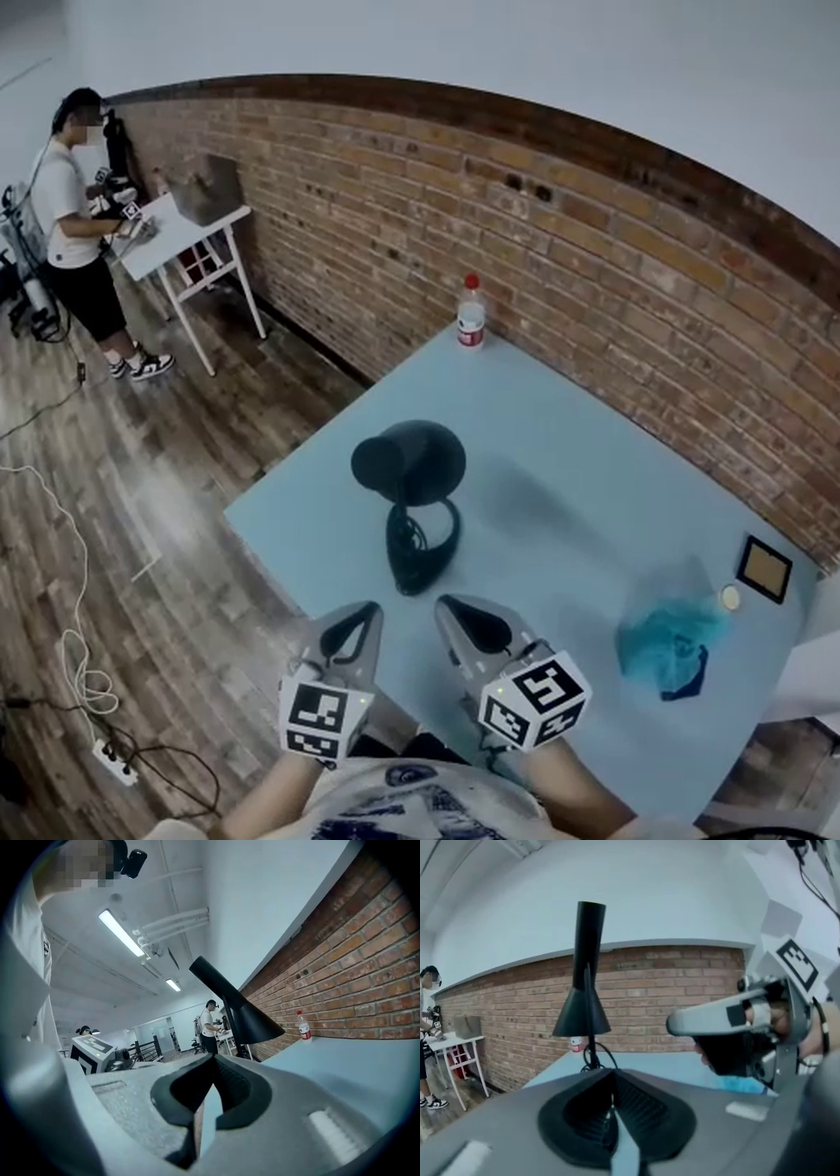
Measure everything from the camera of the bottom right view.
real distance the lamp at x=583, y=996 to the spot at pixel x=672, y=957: 29 inches.
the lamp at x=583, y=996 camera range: 9 inches.
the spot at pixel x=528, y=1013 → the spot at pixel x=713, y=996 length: 54 inches.
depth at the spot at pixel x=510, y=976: 34 inches.
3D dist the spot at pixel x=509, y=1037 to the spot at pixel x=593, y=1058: 50 inches.
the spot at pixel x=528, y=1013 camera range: 34 inches.
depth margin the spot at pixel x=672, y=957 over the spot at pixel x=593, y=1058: 24 inches.
